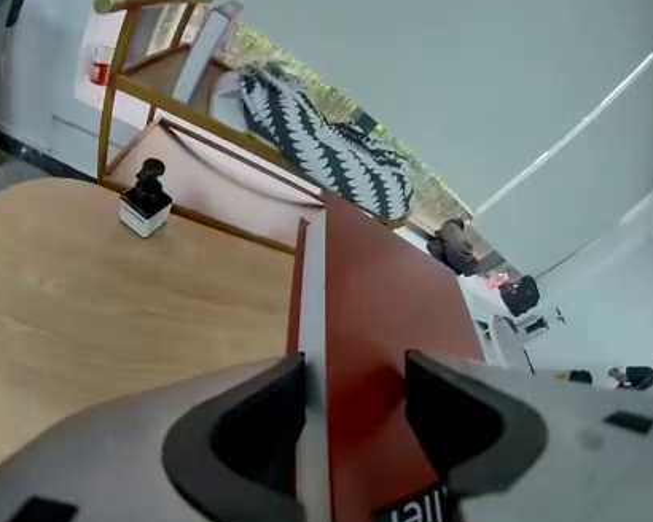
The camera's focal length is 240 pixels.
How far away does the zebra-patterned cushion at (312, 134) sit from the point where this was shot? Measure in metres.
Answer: About 0.381 m
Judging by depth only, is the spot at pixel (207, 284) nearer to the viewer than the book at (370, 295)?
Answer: No
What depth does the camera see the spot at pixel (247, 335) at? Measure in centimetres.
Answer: About 42.0 cm
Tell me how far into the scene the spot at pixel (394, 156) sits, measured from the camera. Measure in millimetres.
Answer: About 525 mm
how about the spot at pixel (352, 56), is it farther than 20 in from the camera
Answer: Yes
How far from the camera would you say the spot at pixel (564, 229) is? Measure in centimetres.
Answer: About 141.8 cm
